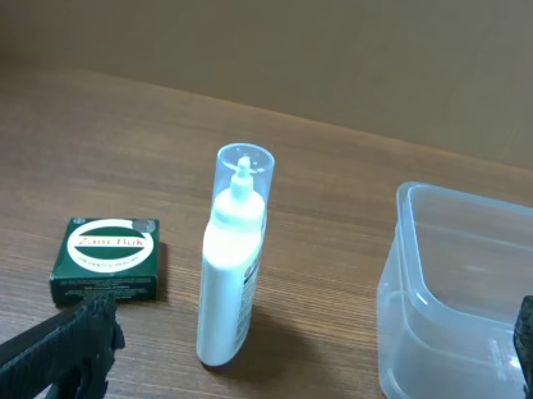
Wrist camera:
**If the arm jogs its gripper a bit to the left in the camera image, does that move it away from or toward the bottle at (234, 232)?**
toward

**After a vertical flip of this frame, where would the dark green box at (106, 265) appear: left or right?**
left

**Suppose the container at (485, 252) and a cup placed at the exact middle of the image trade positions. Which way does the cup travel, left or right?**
right

